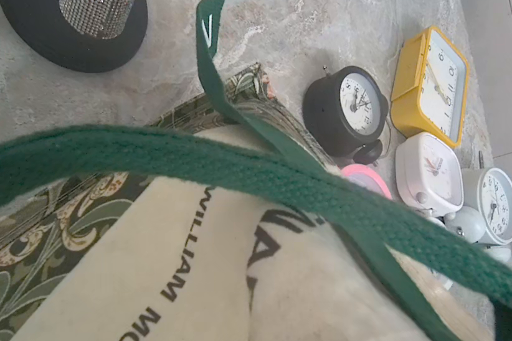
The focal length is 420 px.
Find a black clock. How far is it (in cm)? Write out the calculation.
Position in the image: (346, 105)
Edges: (302, 106), (386, 118)
Size in pixels = sqrt((386 - 302)^2 + (118 - 106)^2) = 85 px
True size: about 10.0 cm
Distance = focal length * true size / size in pixels = 420 * 10.0 / 85 = 49.4 cm
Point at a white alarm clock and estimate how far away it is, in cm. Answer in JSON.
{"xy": [430, 185], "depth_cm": 52.0}
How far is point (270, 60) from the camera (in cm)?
44.6
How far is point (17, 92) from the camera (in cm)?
30.4
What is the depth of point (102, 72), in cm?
33.9
